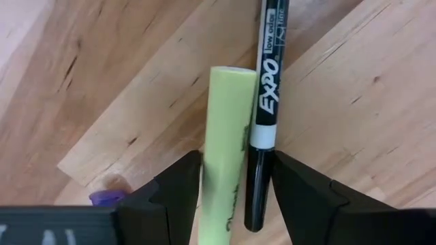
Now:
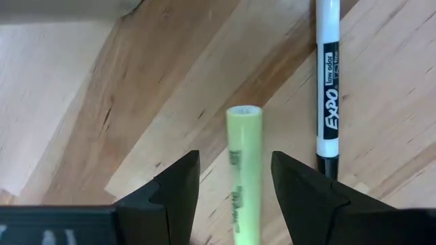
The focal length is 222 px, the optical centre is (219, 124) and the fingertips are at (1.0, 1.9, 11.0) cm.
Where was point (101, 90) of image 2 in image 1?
[65, 30]
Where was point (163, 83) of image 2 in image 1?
[153, 29]
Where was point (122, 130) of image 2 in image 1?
[90, 88]
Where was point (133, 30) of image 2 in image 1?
out of view
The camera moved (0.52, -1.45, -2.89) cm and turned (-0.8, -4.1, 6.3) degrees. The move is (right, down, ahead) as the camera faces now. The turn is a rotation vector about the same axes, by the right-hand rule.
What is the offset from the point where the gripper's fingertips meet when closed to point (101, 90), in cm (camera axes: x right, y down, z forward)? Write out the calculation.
Match in image 1: (65, 30)
Lens distortion: small
Corrected for the turn = (65, 30) rotated by (0.8, 4.1, -6.3) degrees = (78, 47)
Parallax in y = 47 - 90 = -43 px
Pixels from centre = 47 - 124 = -77 px
Depth = (focal length * move down - pixels from centre * move ahead) / parallax = (222 * (-1.45) - (-77) * (-2.89)) / (-43) = (-321.9 - 222.53) / (-43) = -544.43 / (-43) = 12.7 cm
Right of the camera = (x - centre x) * depth / focal length = (101 - 219) * 12.7 / 222 = -6.8 cm
Down from the camera = (y - centre y) * depth / focal length = (90 - 124) * 12.7 / 222 = -1.9 cm
Offset = (right, down, depth) - fingertips = (-6.8, -1.9, 12.7) - (1.0, 1.9, 11.0) = (-7.8, -3.8, 1.7) cm
Between the fingers? no
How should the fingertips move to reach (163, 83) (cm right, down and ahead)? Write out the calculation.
Match in image 1: (153, 29)
Lens distortion: small
Corrected for the turn = (153, 29) rotated by (0.8, 4.1, -6.3) degrees = (160, 34)
Parallax in y = 34 - 83 = -49 px
Pixels from centre = 34 - 124 = -90 px
Depth = (focal length * move down - pixels from centre * move ahead) / parallax = (222 * (-1.45) - (-90) * (-2.89)) / (-49) = (-321.9 - 260.1) / (-49) = -582 / (-49) = 11.9 cm
Right of the camera = (x - centre x) * depth / focal length = (163 - 219) * 11.9 / 222 = -3.0 cm
Down from the camera = (y - centre y) * depth / focal length = (83 - 124) * 11.9 / 222 = -2.2 cm
Offset = (right, down, depth) - fingertips = (-3.0, -2.2, 11.9) - (1.0, 1.9, 11.0) = (-4.0, -4.1, 0.9) cm
Between the fingers? no
